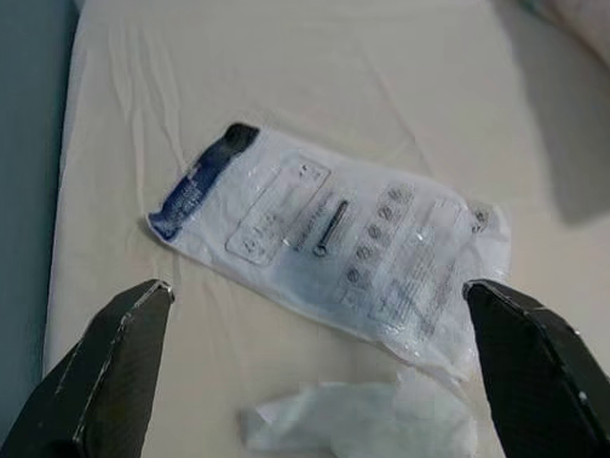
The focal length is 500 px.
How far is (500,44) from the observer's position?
616mm

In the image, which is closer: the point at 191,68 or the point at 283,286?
the point at 283,286

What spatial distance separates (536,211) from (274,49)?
38.4 cm

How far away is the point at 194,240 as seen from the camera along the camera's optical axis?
0.50 metres

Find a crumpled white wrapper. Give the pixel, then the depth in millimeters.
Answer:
(378, 434), 386 millimeters

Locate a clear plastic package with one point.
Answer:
[333, 239]

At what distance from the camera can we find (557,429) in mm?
75

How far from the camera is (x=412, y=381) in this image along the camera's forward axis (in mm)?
406

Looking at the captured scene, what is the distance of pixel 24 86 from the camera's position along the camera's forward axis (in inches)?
20.66

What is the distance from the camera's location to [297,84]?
618 mm

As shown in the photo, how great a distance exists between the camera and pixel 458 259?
45.6 cm

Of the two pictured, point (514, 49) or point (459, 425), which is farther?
point (514, 49)

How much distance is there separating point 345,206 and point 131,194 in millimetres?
230

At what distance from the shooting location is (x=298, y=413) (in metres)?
0.40

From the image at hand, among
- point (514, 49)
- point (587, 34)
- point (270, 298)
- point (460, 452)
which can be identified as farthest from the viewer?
point (514, 49)

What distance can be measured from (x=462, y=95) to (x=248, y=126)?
0.24 m

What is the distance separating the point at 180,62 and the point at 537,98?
0.43 m

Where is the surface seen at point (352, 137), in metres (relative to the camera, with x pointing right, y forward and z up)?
(0.052, 0.561, 0.101)

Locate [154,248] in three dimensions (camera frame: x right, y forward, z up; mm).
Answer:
(-151, 494, -20)
